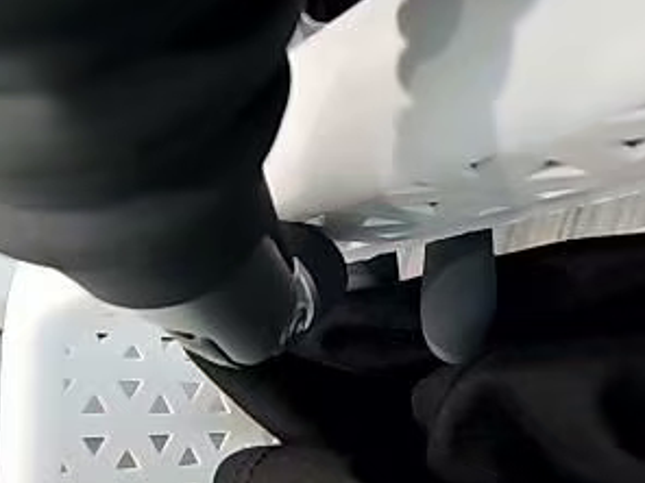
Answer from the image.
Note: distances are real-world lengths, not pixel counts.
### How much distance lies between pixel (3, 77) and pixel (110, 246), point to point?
About 2.4 cm.

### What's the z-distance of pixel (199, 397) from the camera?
About 17.6 cm.

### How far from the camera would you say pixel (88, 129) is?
About 6.8 cm.

